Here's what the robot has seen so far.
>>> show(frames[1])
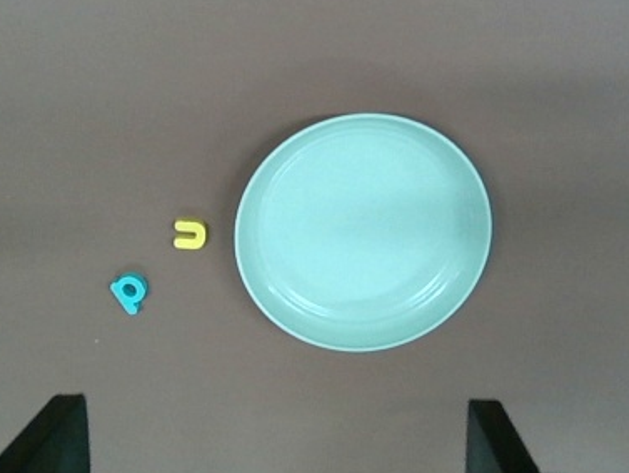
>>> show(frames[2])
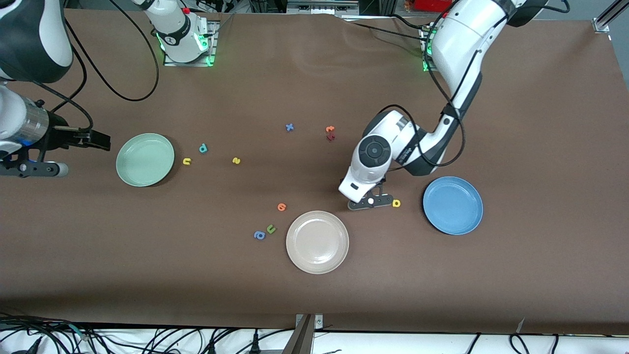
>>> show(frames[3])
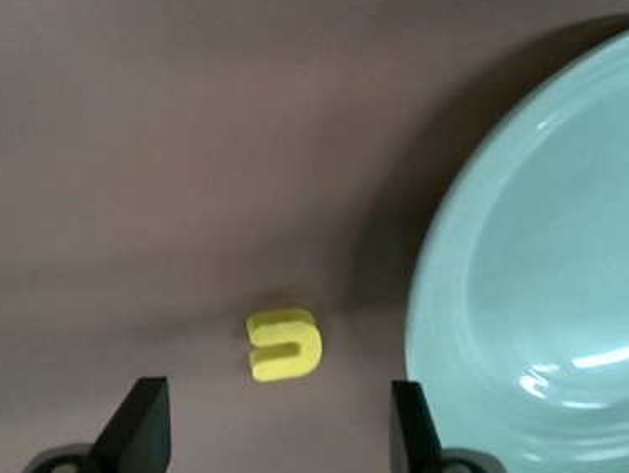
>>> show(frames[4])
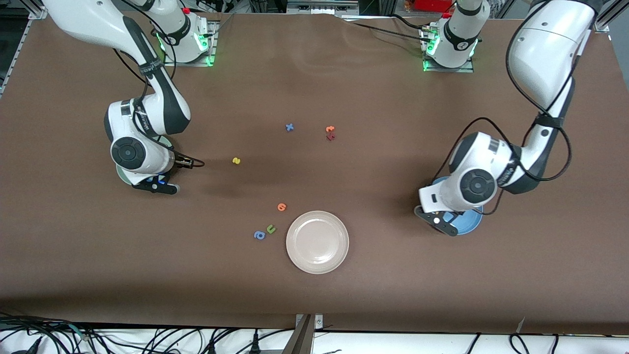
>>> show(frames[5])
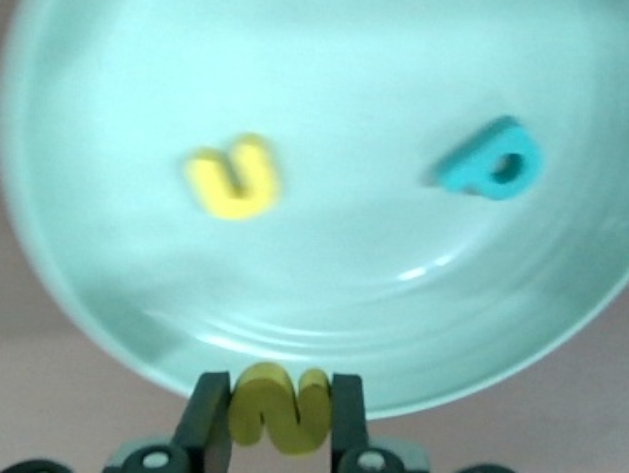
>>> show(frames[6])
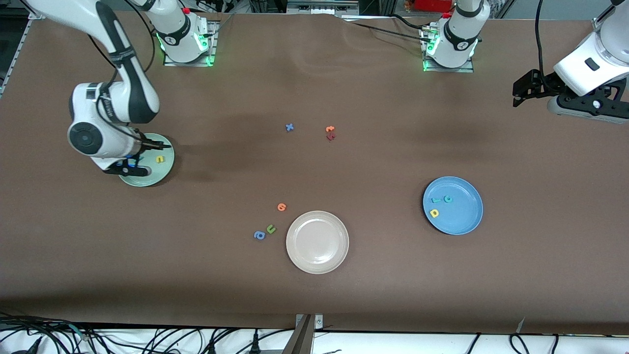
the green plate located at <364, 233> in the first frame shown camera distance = 519 millimetres
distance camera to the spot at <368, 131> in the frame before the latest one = 199 millimetres
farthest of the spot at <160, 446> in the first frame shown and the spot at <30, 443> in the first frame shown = the spot at <160, 446> in the first frame shown
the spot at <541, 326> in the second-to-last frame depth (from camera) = 231 millimetres
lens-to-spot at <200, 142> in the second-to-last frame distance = 193 millimetres
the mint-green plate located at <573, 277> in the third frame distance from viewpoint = 231 millimetres
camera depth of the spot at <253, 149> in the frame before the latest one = 195 millimetres
